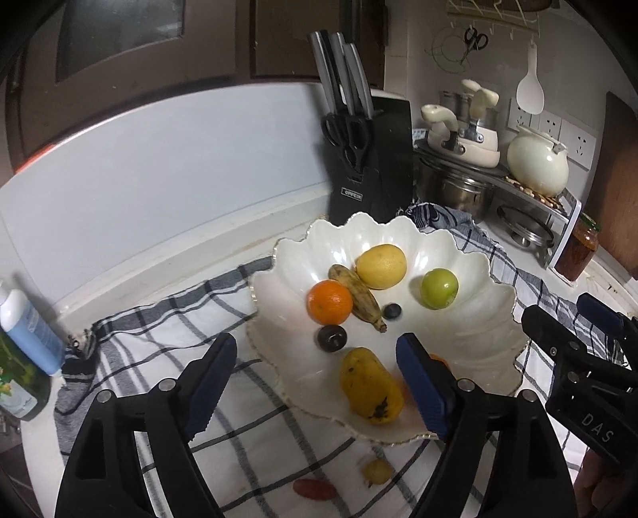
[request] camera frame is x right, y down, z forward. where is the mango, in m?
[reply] (0.041, 0.086, 0.167)
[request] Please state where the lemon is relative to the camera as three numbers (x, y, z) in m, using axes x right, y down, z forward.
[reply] (0.075, -0.005, 0.276)
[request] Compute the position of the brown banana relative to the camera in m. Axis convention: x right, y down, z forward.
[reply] (0.049, 0.029, 0.262)
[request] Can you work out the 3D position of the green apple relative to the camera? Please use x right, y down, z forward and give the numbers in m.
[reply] (0.142, 0.020, 0.255)
